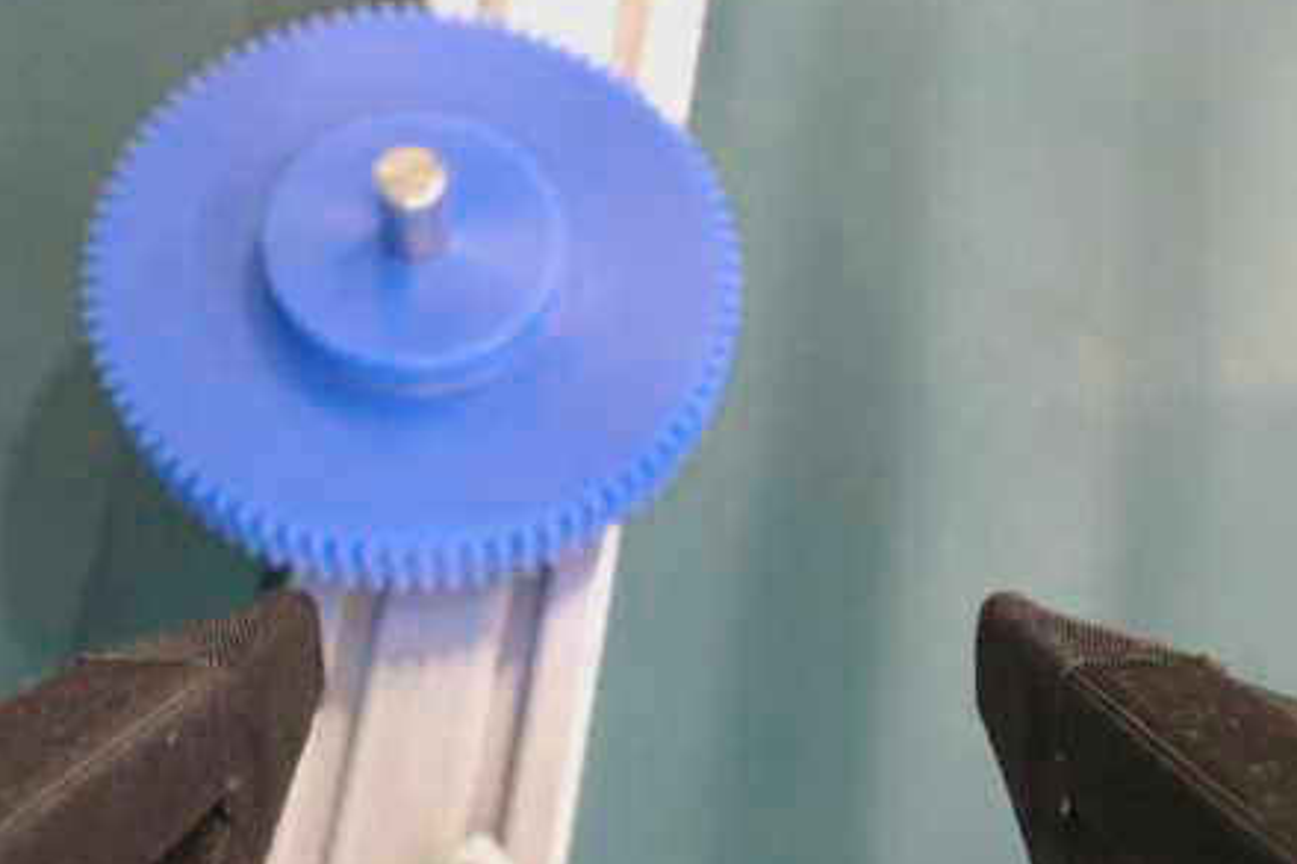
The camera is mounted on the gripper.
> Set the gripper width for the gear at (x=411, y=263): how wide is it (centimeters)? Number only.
12.1
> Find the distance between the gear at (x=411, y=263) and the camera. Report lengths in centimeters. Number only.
33.8
